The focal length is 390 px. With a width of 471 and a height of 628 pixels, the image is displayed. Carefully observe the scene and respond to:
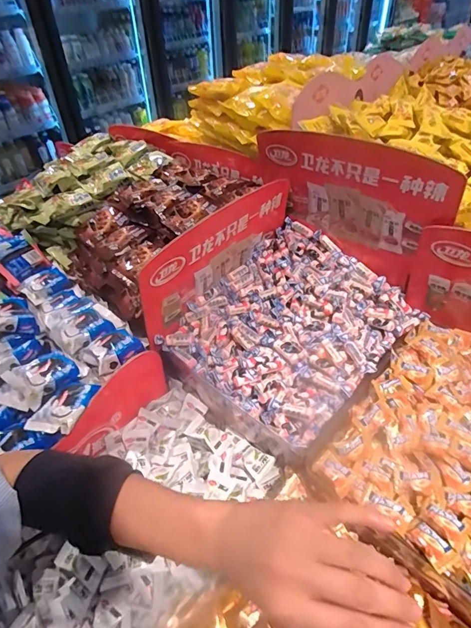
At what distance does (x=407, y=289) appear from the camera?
566 millimetres

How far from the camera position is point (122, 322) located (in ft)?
1.802

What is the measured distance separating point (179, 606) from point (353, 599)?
256 mm

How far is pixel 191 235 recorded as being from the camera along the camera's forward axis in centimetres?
47.0

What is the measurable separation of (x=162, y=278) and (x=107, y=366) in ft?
0.434

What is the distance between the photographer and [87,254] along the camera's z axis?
617mm

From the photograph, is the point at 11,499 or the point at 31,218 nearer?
the point at 11,499

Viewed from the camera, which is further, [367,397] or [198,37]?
[198,37]

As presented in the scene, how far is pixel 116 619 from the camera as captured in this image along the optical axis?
41.7cm

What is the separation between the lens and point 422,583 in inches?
15.20

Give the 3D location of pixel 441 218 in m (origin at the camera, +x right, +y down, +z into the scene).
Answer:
(0.241, -0.112, 0.459)

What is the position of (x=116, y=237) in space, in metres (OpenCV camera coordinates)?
(-0.181, -0.117, 0.585)

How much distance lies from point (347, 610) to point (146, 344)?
0.356 metres

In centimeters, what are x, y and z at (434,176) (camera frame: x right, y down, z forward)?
(22.3, -15.4, 43.6)

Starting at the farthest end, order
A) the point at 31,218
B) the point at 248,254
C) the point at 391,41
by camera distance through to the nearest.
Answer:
the point at 391,41 → the point at 31,218 → the point at 248,254

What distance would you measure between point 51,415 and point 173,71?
2624 mm

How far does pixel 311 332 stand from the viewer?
52.7cm

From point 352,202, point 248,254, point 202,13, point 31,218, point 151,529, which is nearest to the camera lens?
point 151,529

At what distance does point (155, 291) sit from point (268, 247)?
213 millimetres

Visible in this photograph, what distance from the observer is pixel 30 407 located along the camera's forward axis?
1.545 feet

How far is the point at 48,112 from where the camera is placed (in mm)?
2004

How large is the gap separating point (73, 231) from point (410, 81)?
674mm
